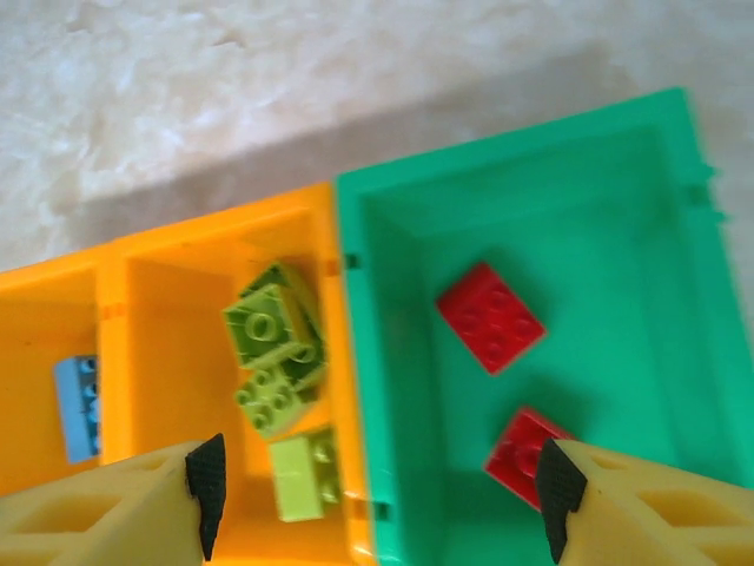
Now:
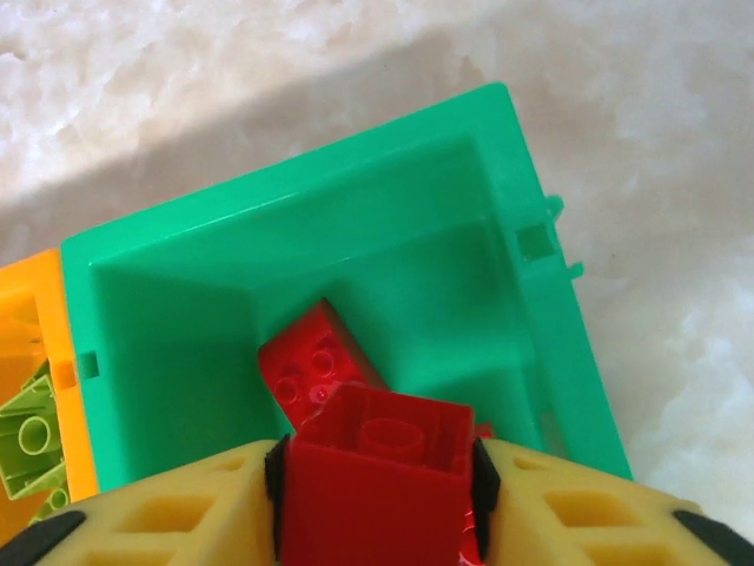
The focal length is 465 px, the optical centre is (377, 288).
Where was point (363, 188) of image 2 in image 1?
[563, 155]
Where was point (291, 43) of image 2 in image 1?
[470, 46]
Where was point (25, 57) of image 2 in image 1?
[245, 46]
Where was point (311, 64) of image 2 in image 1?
[486, 64]
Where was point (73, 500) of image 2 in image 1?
[331, 351]
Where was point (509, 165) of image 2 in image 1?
[681, 144]
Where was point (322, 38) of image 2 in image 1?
[497, 44]
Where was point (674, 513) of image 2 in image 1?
on the gripper
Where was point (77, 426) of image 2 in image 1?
[338, 301]
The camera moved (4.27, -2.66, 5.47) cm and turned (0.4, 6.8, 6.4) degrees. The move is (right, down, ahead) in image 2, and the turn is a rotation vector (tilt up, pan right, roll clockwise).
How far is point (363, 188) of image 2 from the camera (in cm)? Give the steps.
In image 1: (563, 155)
Lens distortion: small
Corrected for the turn = (563, 155) rotated by (-0.4, -6.8, -6.4) degrees = (486, 147)
Shift in x = 486 - 363 = 123 px
Pixels from centre = 486 - 377 = 109 px
Depth = (focal length * move right - pixels from centre * move ahead) / shift = (465 * 4.27 - 109 * 5.47) / 123 = (1985.55 - 596.23) / 123 = 1389.32 / 123 = 11.3 cm
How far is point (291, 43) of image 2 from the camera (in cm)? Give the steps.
In image 1: (470, 46)
Lens distortion: small
Corrected for the turn = (470, 46) rotated by (-0.4, -6.8, -6.4) degrees = (387, 48)
Shift in x = 387 - 291 = 96 px
Pixels from centre = 387 - 377 = 10 px
Depth = (focal length * move right - pixels from centre * move ahead) / shift = (465 * 4.27 - 10 * 5.47) / 96 = (1985.55 - 54.7) / 96 = 1930.85 / 96 = 20.1 cm
